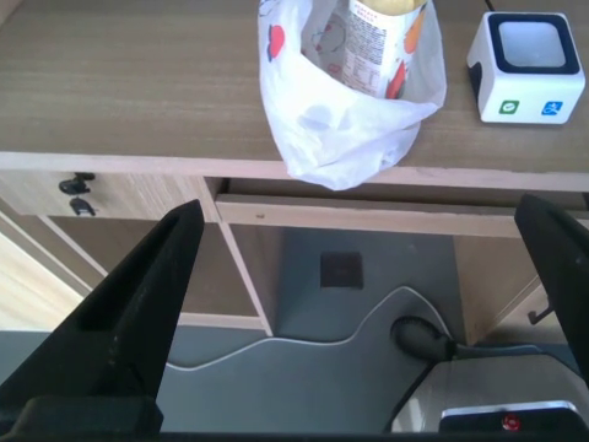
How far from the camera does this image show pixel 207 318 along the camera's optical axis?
954mm

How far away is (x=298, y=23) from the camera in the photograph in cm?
31.3

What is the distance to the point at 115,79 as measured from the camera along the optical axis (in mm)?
492

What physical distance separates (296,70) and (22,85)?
378mm

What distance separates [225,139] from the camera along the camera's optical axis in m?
0.427

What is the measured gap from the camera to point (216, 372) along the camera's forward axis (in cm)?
95.0

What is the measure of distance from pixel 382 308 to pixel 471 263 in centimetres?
24.4

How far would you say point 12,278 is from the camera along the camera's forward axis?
0.729m

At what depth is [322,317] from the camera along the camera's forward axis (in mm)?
1003

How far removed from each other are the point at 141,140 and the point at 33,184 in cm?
16.8

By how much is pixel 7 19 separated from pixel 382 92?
0.526 metres

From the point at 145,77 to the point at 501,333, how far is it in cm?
78.1

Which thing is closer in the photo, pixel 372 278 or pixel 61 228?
pixel 61 228

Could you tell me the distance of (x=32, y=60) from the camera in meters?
0.521

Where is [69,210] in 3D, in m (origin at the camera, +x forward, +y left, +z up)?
(0.539, 0.290, 0.013)

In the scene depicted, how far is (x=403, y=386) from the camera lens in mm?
895

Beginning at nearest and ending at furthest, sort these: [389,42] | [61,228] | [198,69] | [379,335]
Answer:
[389,42]
[198,69]
[61,228]
[379,335]

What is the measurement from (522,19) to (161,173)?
1.387ft

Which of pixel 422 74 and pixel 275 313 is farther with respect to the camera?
pixel 275 313

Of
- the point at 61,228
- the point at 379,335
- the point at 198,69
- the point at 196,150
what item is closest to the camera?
the point at 196,150

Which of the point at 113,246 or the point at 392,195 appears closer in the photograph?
the point at 392,195

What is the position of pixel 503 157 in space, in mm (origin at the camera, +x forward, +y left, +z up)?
(393, -210, 63)

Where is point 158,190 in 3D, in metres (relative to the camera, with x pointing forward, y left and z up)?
(0.490, 0.160, 0.035)
